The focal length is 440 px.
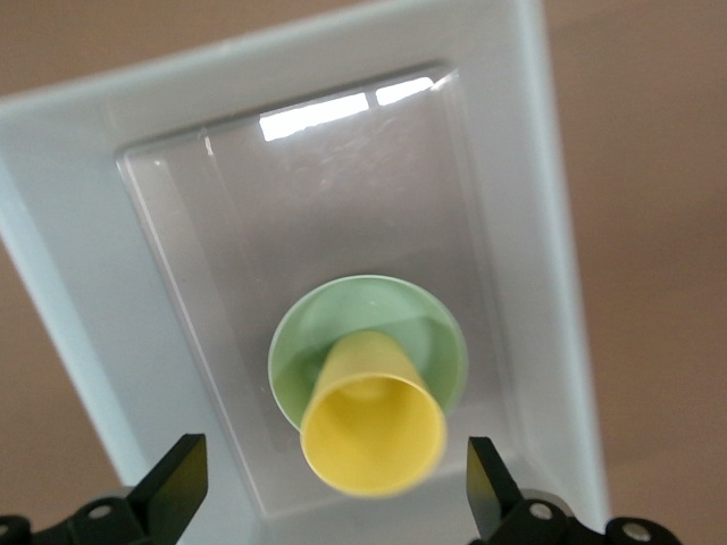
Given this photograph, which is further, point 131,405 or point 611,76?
point 611,76

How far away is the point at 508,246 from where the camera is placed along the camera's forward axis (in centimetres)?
26.9

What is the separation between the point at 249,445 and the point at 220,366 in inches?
2.68

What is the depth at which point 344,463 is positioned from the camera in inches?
9.67

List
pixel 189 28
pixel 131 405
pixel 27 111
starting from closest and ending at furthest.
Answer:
pixel 27 111 < pixel 131 405 < pixel 189 28

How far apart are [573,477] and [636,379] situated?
12.4 cm

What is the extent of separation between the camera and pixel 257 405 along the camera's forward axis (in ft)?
1.057

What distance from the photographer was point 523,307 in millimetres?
272

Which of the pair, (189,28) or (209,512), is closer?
(189,28)

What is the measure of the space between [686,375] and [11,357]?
1.622ft

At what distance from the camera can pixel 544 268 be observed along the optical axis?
0.226 m

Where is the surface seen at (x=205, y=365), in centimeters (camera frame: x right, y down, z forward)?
(-11.5, 6.2, 31.1)

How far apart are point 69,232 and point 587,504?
1.041 feet

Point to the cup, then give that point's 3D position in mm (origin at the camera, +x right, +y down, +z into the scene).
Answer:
[373,429], at (4, 96, 277)

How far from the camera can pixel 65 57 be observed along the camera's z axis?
0.843 ft

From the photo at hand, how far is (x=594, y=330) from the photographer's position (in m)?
0.324

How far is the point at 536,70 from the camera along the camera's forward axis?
185mm

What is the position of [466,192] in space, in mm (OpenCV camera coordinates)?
(66, -56, 291)
